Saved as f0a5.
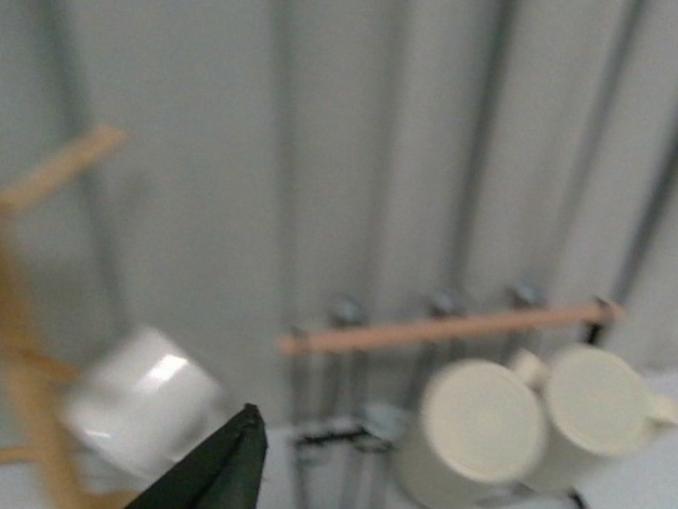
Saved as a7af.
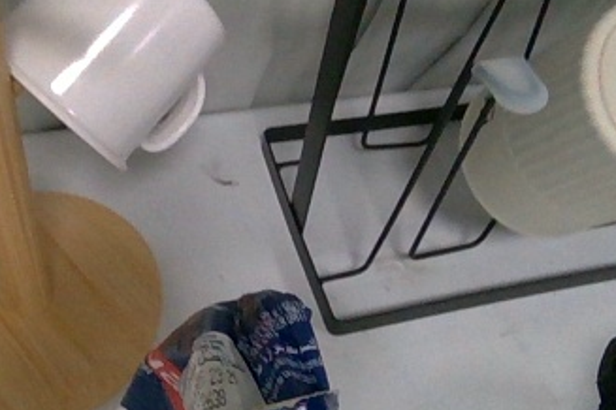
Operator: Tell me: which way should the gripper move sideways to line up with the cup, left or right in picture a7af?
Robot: left
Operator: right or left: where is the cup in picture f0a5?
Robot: right
